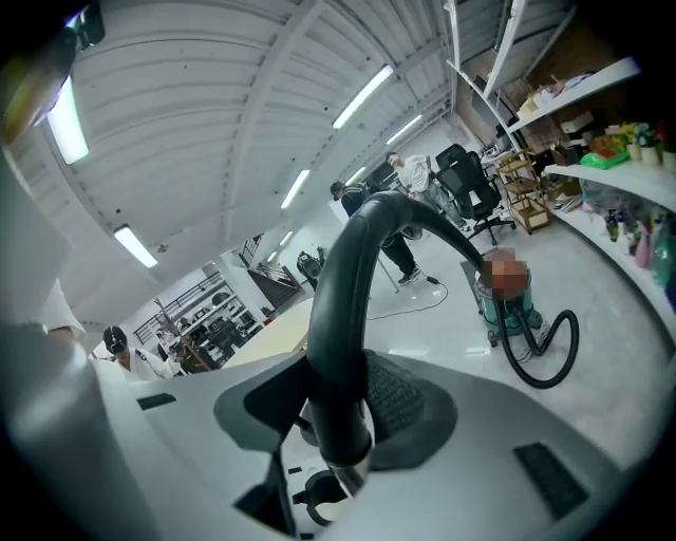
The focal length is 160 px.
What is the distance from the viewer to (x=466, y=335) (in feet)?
2.792

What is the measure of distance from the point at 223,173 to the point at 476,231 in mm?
3568

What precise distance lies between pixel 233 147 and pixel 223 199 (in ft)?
3.587

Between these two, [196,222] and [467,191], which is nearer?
[467,191]

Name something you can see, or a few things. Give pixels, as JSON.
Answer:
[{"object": "glossy black curved pipe", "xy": [344, 275]}]

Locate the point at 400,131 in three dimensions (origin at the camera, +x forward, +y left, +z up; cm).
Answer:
(303.0, -156.9, 359.1)

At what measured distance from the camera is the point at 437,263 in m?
1.918

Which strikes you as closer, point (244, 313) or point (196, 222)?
point (196, 222)

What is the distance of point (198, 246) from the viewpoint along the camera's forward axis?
9.557ft

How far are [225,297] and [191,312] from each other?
810 mm

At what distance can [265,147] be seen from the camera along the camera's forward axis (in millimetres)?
1926

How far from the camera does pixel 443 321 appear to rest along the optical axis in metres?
1.096

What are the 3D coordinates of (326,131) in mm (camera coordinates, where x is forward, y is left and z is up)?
(2367, 197, 2668)

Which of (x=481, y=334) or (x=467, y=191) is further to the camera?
(x=467, y=191)

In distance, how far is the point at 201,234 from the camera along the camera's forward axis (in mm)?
2672

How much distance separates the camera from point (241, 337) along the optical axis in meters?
2.394

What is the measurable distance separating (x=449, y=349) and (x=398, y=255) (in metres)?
1.288

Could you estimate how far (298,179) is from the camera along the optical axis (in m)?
2.733
